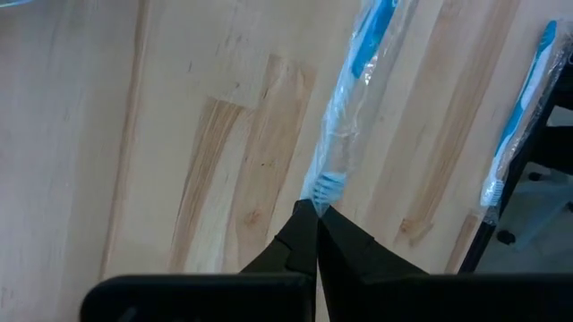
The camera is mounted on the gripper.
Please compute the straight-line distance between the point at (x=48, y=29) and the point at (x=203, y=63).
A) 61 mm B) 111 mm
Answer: B
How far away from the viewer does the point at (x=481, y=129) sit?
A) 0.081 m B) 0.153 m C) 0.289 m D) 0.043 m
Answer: C
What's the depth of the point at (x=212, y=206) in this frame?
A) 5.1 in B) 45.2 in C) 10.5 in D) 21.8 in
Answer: C
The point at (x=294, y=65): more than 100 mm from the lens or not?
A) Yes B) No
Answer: A
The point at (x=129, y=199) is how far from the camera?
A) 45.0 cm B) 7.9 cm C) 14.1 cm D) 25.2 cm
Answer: D
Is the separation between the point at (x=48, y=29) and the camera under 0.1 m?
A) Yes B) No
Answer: B
